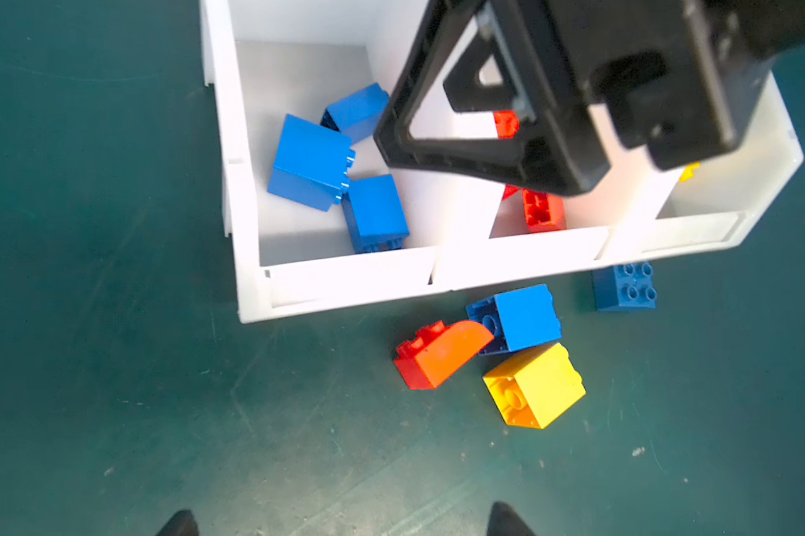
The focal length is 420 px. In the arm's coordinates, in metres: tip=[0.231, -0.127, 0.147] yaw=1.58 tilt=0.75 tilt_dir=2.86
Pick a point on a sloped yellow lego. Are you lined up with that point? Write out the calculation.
Sloped yellow lego: at (534, 387)
Going straight down, the gripper lands at: (270, 434)
Error right in the picture ≈ 0.144 m
Error up in the picture ≈ 0.022 m
Picture right, in the arm's axes = (cos(yaw), sin(yaw)) = (cos(1.58), sin(1.58)) = (-0.009, 1.000)
Picture up, in the arm's axes = (-sin(yaw), cos(yaw)) = (-1.000, -0.009)
Move = error right · picture right + error up · picture up = 0.144 · (-0.009, 1.000) + 0.022 · (-1.000, -0.009) = (-0.023, 0.144) m
New position = tip + move = (0.231, -0.127) + (-0.023, 0.144) = (0.208, 0.017) m
Length of the move = √((-0.023)² + 0.144²) = 0.146 m
Lined up (within 0.02 m)? 0.146 ≥ 0.02, so no
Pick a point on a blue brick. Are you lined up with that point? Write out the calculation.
Blue brick: at (517, 316)
Going straight down, the gripper lands at: (270, 434)
Error right in the picture ≈ 0.137 m
Error up in the picture ≈ 0.059 m
Picture right, in the arm's axes = (cos(yaw), sin(yaw)) = (cos(1.58), sin(1.58)) = (-0.009, 1.000)
Picture up, in the arm's axes = (-sin(yaw), cos(yaw)) = (-1.000, -0.009)
Move = error right · picture right + error up · picture up = 0.137 · (-0.009, 1.000) + 0.059 · (-1.000, -0.009) = (-0.060, 0.136) m
New position = tip + move = (0.231, -0.127) + (-0.060, 0.136) = (0.171, 0.009) m
Length of the move = √((-0.060)² + 0.136²) = 0.149 m
Lined up (within 0.02 m)? 0.149 ≥ 0.02, so no
